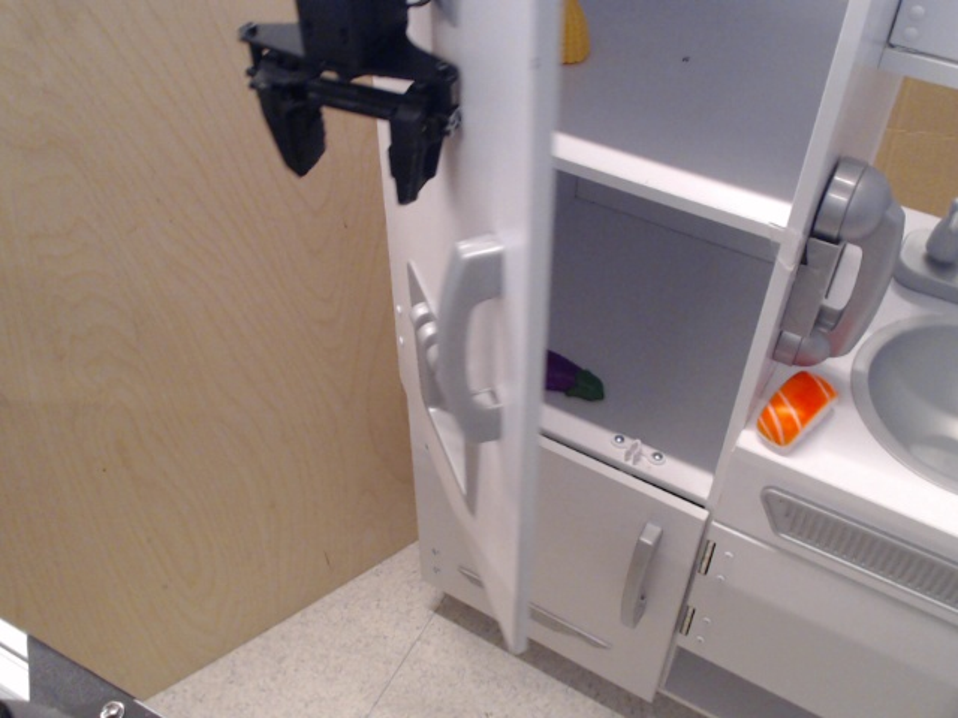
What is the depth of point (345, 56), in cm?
37.6
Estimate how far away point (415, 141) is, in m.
0.389
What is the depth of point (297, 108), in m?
0.417
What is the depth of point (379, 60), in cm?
38.3
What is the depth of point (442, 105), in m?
0.385
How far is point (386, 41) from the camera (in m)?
0.391
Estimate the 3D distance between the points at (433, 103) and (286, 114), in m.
0.070
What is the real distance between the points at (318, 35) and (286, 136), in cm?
5.9
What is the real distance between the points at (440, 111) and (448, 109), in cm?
0.3
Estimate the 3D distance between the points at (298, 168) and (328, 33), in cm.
7.8
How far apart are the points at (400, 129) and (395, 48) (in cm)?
3.5
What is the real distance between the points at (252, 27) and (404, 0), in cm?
6.9
